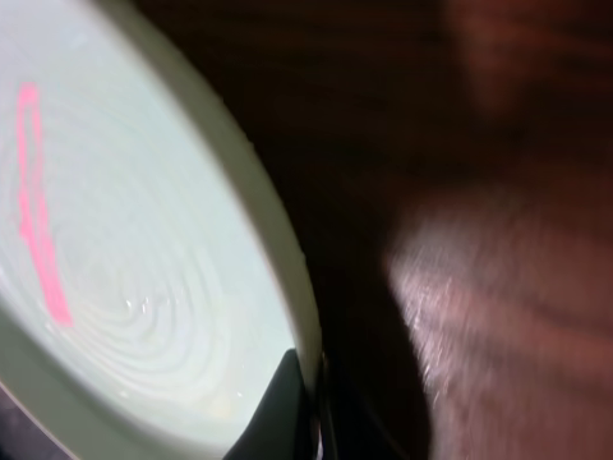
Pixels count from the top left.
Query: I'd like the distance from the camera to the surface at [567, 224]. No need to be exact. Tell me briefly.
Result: About 10 cm.
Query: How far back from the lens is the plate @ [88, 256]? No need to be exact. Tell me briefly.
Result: The plate @ [88, 256] sits about 14 cm away.
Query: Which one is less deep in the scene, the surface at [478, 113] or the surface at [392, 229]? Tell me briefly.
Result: The surface at [478, 113] is in front.
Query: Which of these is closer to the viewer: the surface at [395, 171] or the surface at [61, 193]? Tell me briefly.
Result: The surface at [395, 171], I think.
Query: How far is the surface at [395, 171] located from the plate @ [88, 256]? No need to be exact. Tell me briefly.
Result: They're about 10 cm apart.
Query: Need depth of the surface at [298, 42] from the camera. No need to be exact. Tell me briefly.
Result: I'd say 11 cm.
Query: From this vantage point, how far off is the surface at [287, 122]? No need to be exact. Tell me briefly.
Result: Looks like 12 cm.
